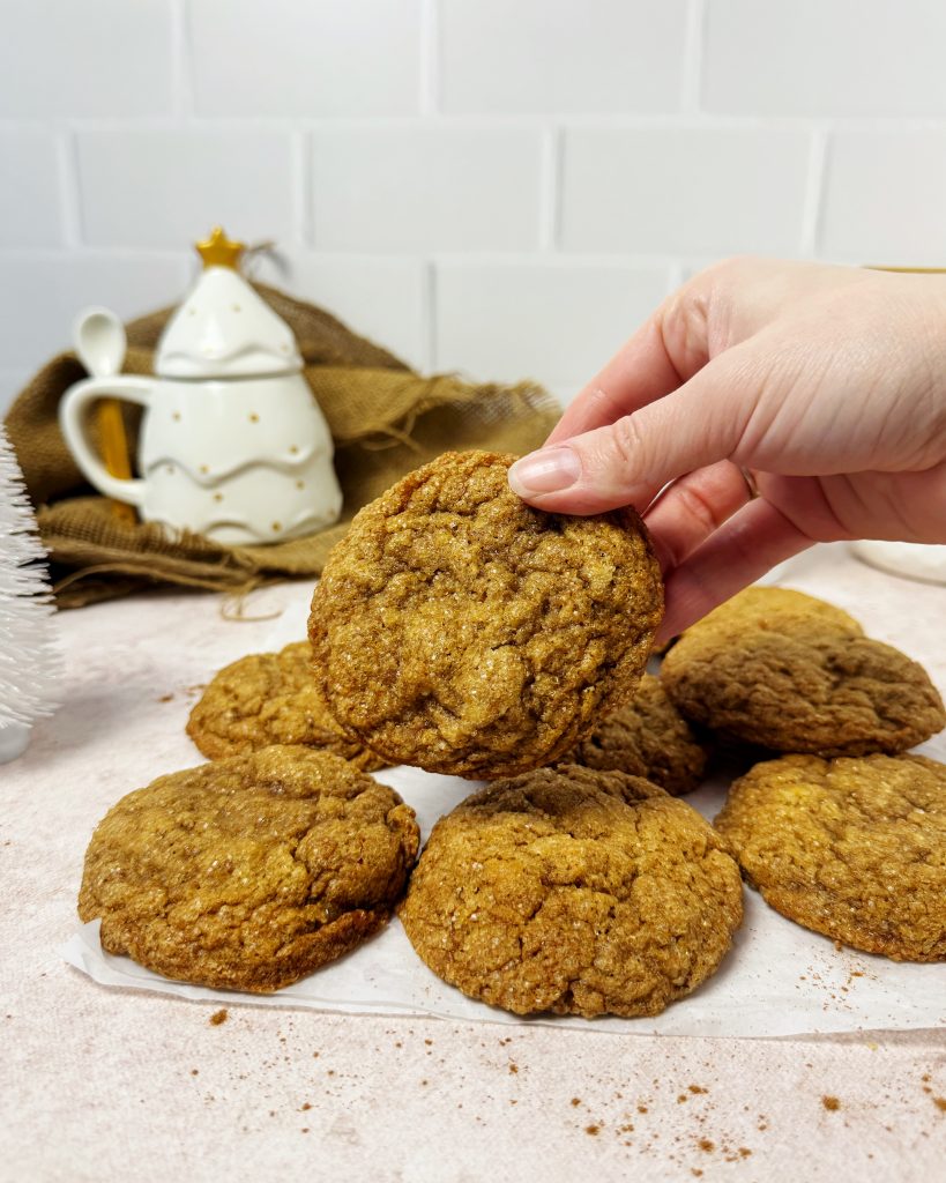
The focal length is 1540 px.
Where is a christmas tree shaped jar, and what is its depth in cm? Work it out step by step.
Location: (213, 415)
Edges: (99, 309), (282, 541)
Apparent size = sqrt((282 - 99)**2 + (541 - 309)**2) = 295 px
Physical size ~ 12.9 cm
Distance = focal length * physical size / apparent size = 1540 * 12.9 / 295 = 67.3 cm
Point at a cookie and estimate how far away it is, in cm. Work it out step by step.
Location: (481, 623)
Edges: (312, 641), (662, 601)
Apparent size = sqrt((662 - 312)**2 + (641 - 601)**2) = 352 px
Physical size ~ 9.9 cm
Distance = focal length * physical size / apparent size = 1540 * 9.9 / 352 = 43.3 cm
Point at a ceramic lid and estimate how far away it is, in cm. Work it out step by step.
Location: (225, 326)
Edges: (198, 246), (245, 377)
Apparent size = sqrt((245 - 198)**2 + (377 - 246)**2) = 139 px
Physical size ~ 6.0 cm
Distance = focal length * physical size / apparent size = 1540 * 6.0 / 139 = 66.5 cm
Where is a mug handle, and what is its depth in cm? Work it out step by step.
Location: (81, 438)
Edges: (98, 378), (106, 496)
Apparent size = sqrt((106 - 98)**2 + (496 - 378)**2) = 118 px
Physical size ~ 5.3 cm
Distance = focal length * physical size / apparent size = 1540 * 5.3 / 118 = 69.2 cm
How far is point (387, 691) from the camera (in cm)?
43.3
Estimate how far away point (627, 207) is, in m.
0.762
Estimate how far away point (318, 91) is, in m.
0.772
